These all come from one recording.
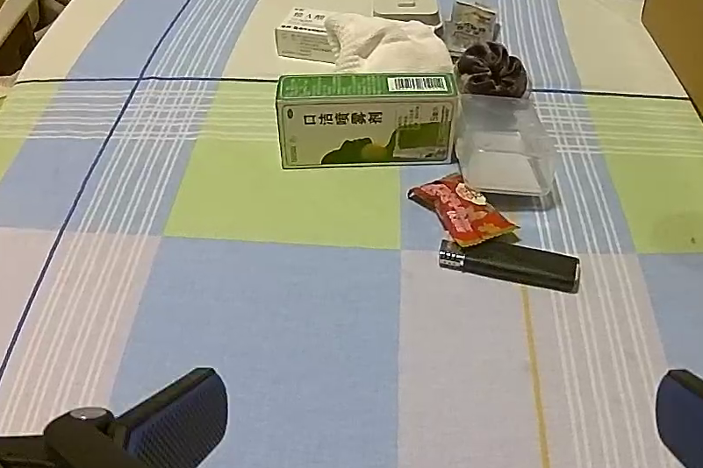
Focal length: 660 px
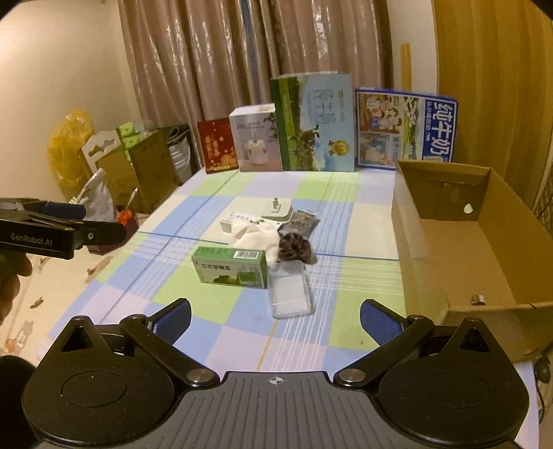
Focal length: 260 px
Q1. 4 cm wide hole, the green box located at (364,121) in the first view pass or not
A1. no

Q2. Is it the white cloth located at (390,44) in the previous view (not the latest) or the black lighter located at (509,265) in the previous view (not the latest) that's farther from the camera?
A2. the white cloth

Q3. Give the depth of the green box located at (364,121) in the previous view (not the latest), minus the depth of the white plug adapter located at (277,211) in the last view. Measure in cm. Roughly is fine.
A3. -10 cm

